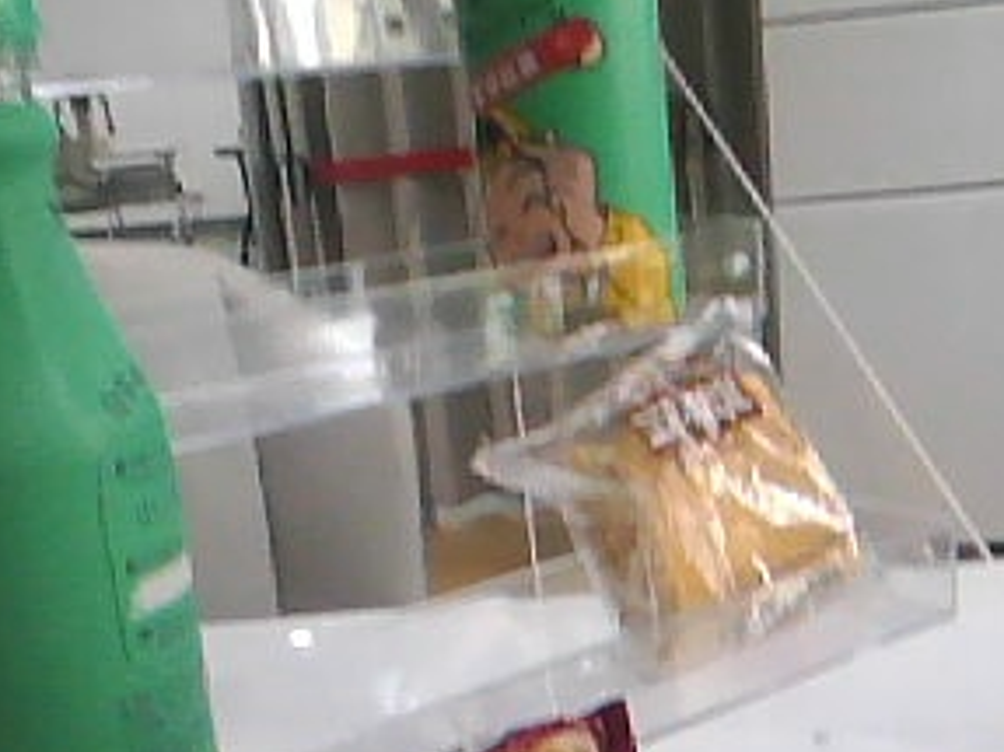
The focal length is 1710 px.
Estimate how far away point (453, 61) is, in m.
0.59
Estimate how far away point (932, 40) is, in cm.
314.9
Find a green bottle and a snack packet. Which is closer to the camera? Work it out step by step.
Green bottle: pixel (19, 484), depth ≈ 36.3 cm
Snack packet: pixel (694, 494), depth ≈ 51.1 cm
Comparison: 36.3 < 51.1
Closer to the camera: green bottle
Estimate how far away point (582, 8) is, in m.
0.53
